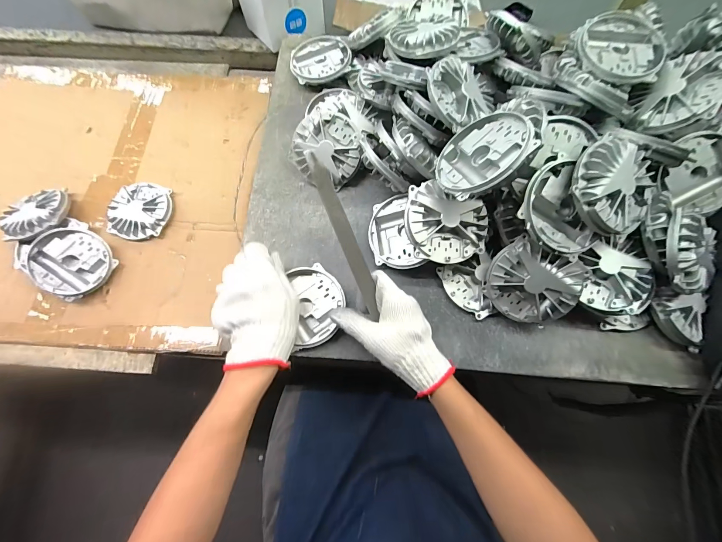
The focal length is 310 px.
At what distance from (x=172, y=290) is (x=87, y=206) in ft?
0.865

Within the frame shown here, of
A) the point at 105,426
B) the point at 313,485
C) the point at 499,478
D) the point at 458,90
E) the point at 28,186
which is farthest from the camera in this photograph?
the point at 105,426

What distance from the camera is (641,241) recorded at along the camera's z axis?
39.0 cm

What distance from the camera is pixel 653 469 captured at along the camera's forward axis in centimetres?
106.6

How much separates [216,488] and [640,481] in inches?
57.78

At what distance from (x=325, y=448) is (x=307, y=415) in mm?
64

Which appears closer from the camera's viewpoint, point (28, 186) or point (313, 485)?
point (313, 485)

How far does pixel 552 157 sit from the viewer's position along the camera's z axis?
37.4 centimetres

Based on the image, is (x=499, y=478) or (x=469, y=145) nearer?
(x=499, y=478)

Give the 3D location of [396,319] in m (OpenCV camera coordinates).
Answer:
(0.042, 0.057, 0.365)

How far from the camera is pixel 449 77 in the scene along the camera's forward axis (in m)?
0.409

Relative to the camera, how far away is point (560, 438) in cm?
127.9

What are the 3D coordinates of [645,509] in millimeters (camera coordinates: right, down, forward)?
(1000, 839, 1094)

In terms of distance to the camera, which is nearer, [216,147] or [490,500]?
[490,500]

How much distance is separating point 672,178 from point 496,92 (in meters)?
0.280

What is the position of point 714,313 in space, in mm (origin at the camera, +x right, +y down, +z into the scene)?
(471, 57, 414)

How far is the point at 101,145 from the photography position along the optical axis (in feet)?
2.073

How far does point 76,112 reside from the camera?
2.149 ft

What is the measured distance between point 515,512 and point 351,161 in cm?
47.9

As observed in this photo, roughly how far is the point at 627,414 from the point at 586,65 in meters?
1.151

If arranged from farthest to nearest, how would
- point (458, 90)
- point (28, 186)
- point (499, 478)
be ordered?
1. point (28, 186)
2. point (458, 90)
3. point (499, 478)

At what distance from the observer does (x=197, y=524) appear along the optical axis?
0.300 m

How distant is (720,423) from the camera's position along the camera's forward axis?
36.44 inches
